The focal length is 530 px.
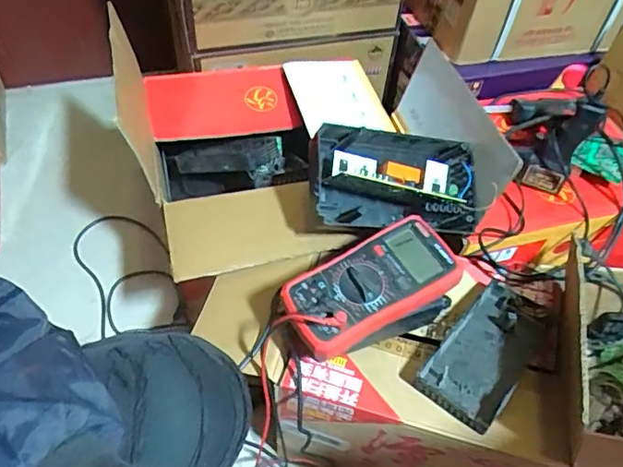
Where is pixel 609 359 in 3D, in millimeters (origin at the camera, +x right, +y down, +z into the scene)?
(477, 202, 834)

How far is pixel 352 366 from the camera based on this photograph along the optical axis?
59.5 centimetres

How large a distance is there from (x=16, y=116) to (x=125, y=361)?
3.434ft

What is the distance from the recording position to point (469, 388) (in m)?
0.579

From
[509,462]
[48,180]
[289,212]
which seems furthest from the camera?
[48,180]

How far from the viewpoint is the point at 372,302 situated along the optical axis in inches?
20.92

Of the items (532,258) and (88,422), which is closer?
(88,422)

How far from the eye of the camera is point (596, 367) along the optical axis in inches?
32.66

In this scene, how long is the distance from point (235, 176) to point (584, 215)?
20.30 inches

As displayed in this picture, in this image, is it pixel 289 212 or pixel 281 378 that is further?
pixel 289 212

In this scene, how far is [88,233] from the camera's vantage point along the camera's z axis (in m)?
0.998

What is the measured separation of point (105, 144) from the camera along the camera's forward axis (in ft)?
3.898

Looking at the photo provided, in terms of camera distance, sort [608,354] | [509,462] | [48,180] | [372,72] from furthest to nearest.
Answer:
[48,180] → [372,72] → [608,354] → [509,462]

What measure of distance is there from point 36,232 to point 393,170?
75.2cm

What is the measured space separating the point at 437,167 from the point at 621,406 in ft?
1.610

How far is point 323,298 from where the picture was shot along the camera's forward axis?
53.5 cm

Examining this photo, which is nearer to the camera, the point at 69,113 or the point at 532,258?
the point at 532,258

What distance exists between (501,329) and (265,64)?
22.06 inches

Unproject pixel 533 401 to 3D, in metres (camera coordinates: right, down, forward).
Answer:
(0.245, 0.185, 0.578)

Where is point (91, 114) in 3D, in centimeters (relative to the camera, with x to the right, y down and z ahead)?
(-48.9, -26.4, 118.9)

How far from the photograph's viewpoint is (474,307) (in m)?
0.633

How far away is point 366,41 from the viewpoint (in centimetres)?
90.4

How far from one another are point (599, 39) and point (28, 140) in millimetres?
1128
